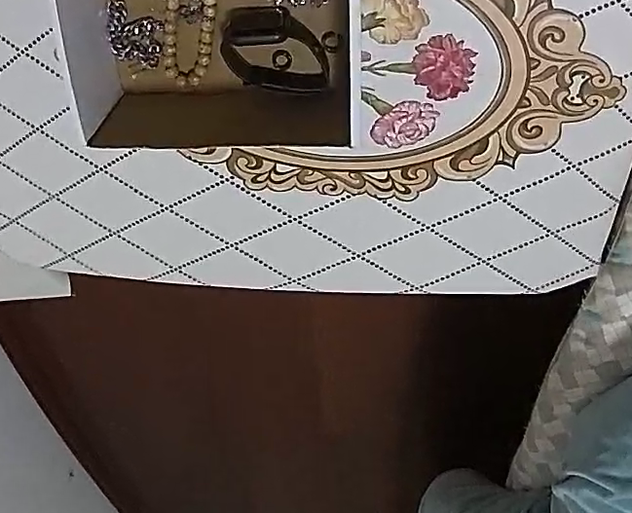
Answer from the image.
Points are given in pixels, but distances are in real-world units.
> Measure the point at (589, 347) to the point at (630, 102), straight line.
11.3 in
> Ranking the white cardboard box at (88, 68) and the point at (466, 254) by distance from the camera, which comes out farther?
the point at (466, 254)
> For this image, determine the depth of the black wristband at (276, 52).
14.9 in
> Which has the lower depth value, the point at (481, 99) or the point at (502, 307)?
the point at (481, 99)
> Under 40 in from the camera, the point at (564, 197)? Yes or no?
yes
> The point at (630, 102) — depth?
15.1 in
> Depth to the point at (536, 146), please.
16.3 in
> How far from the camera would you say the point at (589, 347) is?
22.6 in
